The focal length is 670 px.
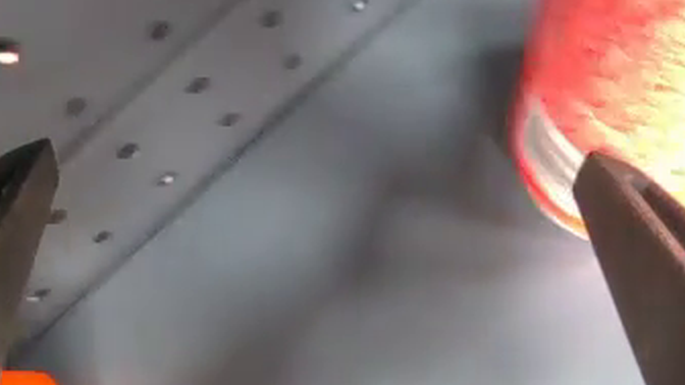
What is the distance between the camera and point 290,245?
0.190m

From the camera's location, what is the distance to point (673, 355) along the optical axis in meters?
0.101

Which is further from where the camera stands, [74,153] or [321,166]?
[321,166]

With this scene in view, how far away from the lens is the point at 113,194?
0.170 metres

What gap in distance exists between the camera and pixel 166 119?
0.164 meters

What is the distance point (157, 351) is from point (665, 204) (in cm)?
13.3

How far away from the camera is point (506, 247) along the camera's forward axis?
18.3 centimetres

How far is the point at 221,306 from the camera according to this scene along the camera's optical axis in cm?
18.7

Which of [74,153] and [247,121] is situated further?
[247,121]

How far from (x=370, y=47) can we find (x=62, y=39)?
0.336ft

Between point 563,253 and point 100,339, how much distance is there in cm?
13.0

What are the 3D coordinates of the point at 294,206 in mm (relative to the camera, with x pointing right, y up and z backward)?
(-14, -4, -194)

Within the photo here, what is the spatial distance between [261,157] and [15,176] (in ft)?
0.320

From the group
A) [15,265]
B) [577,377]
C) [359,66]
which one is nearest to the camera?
[15,265]

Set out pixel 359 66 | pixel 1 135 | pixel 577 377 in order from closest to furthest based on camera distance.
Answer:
pixel 1 135 < pixel 577 377 < pixel 359 66

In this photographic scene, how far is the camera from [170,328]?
18.7 cm

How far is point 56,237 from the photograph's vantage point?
16.6 centimetres

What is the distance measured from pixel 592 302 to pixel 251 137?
102 mm

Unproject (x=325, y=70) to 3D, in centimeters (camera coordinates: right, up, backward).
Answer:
(-0.5, 3.6, -20.0)

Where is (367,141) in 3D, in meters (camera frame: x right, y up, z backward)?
(0.007, 0.015, -0.197)

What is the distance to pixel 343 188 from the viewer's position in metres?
0.193

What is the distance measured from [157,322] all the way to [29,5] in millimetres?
101
